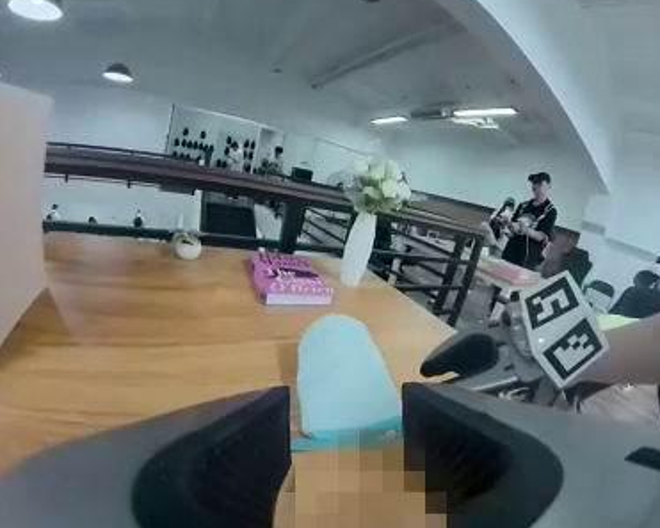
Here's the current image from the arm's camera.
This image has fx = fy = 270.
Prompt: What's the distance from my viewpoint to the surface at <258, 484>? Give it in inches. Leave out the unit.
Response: 2.8

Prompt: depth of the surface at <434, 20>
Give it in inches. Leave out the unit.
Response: 93.7

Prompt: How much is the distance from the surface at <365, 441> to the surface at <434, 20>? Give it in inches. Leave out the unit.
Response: 155.2

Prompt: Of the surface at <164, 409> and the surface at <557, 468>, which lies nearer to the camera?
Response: surface at <557, 468>

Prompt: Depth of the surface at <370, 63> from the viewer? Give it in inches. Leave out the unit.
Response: 146.6

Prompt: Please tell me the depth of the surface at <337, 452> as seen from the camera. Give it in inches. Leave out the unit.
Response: 10.2

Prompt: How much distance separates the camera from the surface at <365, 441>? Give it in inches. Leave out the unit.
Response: 10.9

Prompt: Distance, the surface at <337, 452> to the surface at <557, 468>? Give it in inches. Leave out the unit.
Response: 11.1

